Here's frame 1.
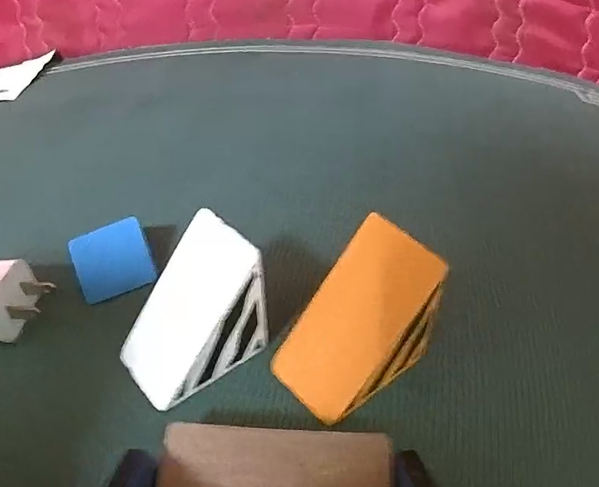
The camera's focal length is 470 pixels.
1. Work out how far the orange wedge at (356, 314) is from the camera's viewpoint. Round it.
Measured from the camera, the orange wedge at (356, 314) is 13 cm away.
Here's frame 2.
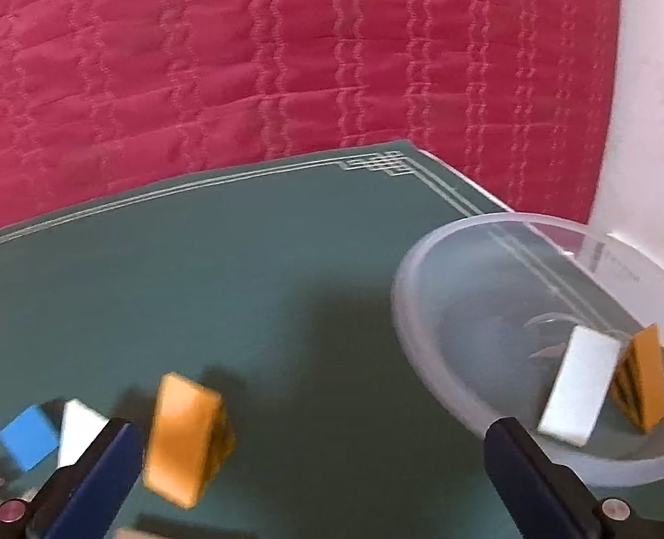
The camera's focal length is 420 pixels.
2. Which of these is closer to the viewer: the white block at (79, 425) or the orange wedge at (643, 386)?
Between the white block at (79, 425) and the orange wedge at (643, 386), the lens is nearest to the white block.
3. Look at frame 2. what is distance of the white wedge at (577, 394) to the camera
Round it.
The camera sees the white wedge at (577, 394) at a depth of 18 cm.
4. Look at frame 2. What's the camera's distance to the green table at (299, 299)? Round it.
The depth of the green table at (299, 299) is 29 cm.
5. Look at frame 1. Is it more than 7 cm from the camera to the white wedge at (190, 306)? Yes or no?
Yes
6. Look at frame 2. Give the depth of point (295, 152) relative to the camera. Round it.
The depth of point (295, 152) is 52 cm.
